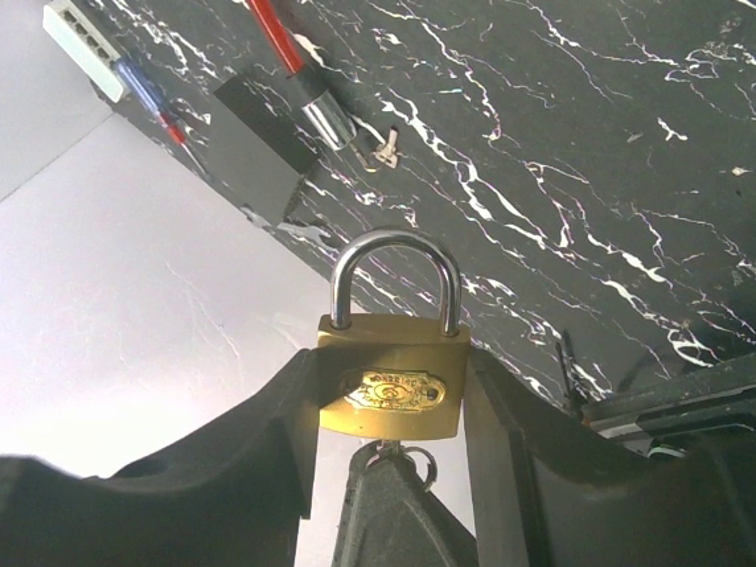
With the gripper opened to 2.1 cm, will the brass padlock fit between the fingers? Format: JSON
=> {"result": false}
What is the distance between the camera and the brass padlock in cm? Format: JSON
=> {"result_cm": 13.7}
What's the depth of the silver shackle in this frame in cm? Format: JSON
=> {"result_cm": 12.6}
